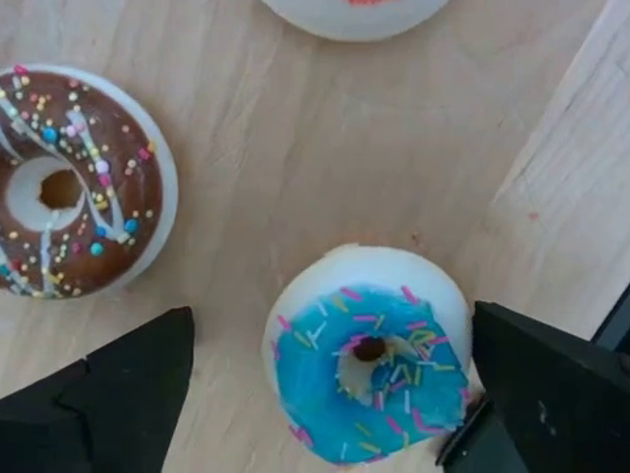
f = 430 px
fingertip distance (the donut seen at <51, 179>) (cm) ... 7.3
